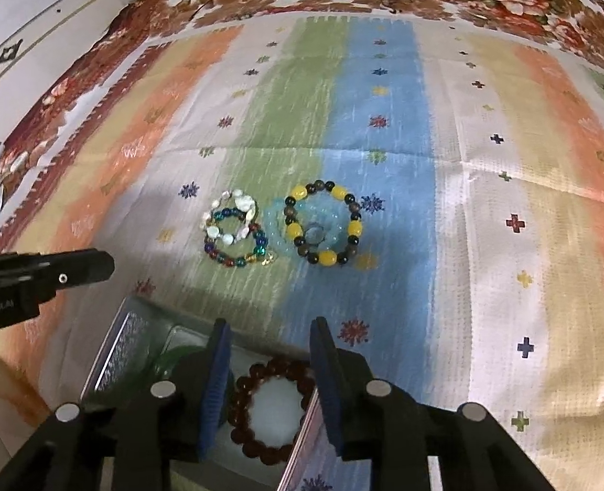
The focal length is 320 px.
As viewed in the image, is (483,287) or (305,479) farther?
(483,287)

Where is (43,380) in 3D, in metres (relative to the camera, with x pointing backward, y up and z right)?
(-0.226, -0.138, -0.259)

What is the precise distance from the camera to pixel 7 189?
40.6 cm

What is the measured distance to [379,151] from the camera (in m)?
0.32

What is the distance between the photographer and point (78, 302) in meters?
0.27

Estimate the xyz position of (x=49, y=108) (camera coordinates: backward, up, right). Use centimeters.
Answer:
(-56.1, 34.8, -61.5)

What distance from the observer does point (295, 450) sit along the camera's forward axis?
0.13 meters

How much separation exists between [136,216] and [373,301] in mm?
261

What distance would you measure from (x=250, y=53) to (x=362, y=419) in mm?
569

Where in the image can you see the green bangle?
[168, 363]

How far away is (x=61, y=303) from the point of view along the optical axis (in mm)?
269

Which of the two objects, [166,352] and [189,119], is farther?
[189,119]

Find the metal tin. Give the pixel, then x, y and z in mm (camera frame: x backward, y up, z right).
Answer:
(131, 347), at (-200, -74, -122)

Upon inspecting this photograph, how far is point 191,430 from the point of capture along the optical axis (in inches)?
2.56

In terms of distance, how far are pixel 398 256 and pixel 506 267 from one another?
99 mm

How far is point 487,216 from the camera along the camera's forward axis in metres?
0.26

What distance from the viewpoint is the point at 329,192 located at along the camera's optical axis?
0.30 m

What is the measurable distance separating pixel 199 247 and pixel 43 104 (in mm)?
748

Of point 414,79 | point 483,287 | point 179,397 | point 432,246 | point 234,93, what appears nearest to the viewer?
point 179,397

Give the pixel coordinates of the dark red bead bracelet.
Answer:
(267, 410)
